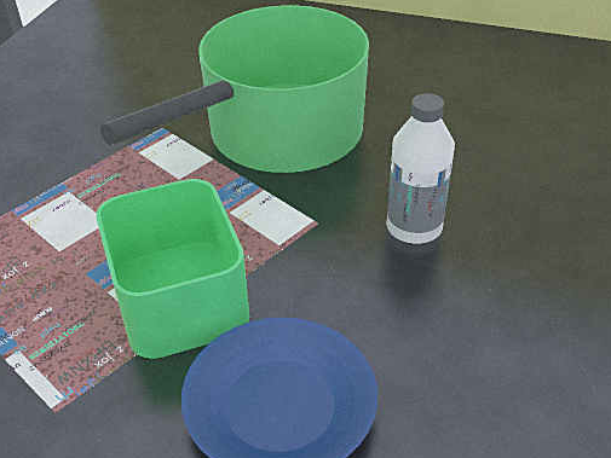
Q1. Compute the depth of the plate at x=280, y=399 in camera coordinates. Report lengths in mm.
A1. In this image, the depth of the plate at x=280, y=399 is roughly 667mm.

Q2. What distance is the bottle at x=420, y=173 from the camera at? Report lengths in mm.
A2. Seen from the camera, the bottle at x=420, y=173 lies at a depth of 755mm.

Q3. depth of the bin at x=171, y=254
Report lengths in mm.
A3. In camera coordinates, the bin at x=171, y=254 has a depth of 806mm.

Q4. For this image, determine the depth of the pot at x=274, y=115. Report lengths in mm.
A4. Seen from the camera, the pot at x=274, y=115 lies at a depth of 856mm.

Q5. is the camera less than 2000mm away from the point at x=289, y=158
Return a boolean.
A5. True

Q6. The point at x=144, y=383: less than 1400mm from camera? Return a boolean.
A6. True

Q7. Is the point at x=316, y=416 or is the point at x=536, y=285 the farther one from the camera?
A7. Comparing how far the point at x=316, y=416 and the point at x=536, y=285 are from the camera, the farther is the point at x=536, y=285.

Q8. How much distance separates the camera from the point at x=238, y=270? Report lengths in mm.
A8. The distance from the camera to the point at x=238, y=270 comes out to 680mm.

